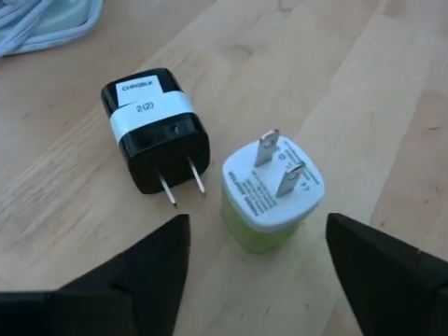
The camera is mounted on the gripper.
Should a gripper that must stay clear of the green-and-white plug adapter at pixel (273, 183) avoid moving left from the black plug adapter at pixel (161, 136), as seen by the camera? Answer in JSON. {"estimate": "no"}
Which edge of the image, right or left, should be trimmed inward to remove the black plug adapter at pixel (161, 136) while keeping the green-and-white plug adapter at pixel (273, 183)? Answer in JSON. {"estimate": "left"}
